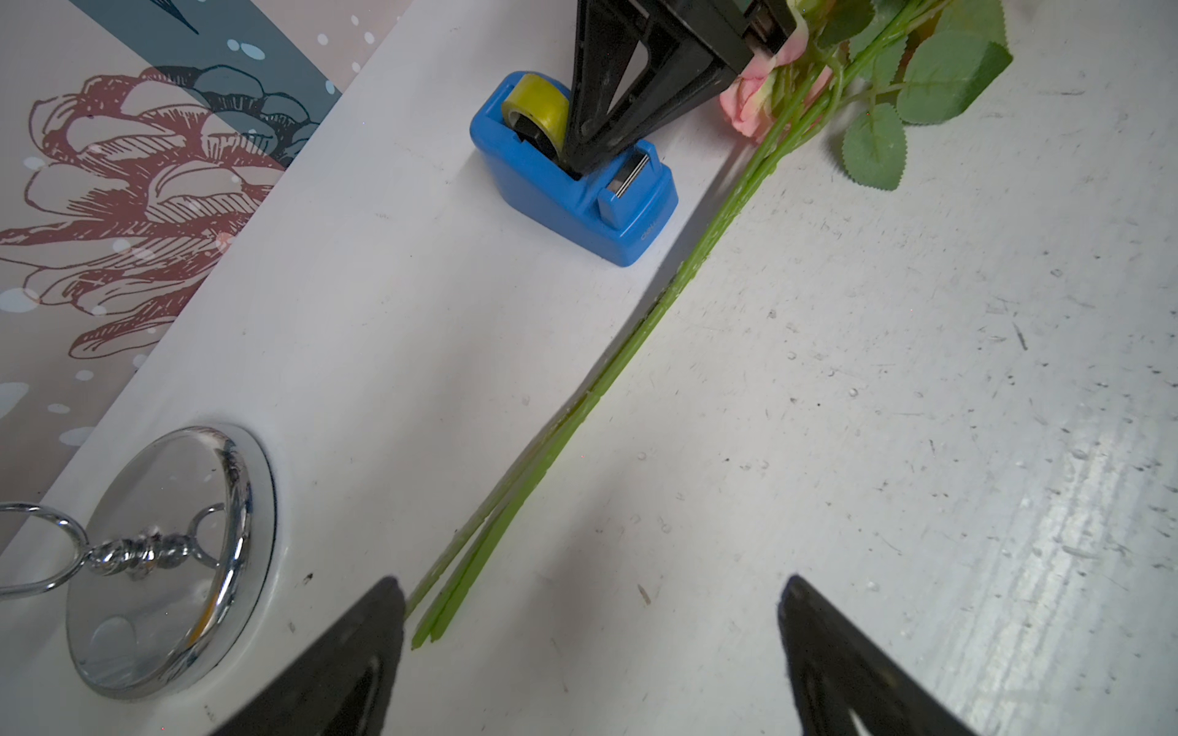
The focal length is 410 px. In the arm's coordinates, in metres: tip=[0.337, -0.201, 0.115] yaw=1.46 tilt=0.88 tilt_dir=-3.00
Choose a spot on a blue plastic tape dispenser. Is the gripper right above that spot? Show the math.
Blue plastic tape dispenser: at (542, 191)
Going straight down, the gripper lands at: (652, 563)
Error right in the picture ≈ -0.044 m
Error up in the picture ≈ 0.174 m
Picture right, in the arm's axes = (cos(yaw), sin(yaw)) = (cos(1.46), sin(1.46)) = (0.111, 0.994)
Picture up, in the arm's axes = (-sin(yaw), cos(yaw)) = (-0.994, 0.111)
Move = error right × picture right + error up × picture up = -0.044 × (0.111, 0.994) + 0.174 × (-0.994, 0.111) = (-0.178, -0.024) m
Goal = tip + move = (0.337, -0.201) + (-0.178, -0.024) = (0.159, -0.225) m
Distance to move = √((-0.178)² + (-0.024)²) = 0.180 m
Lined up (within 0.02 m)? 0.180 ≥ 0.02, so no
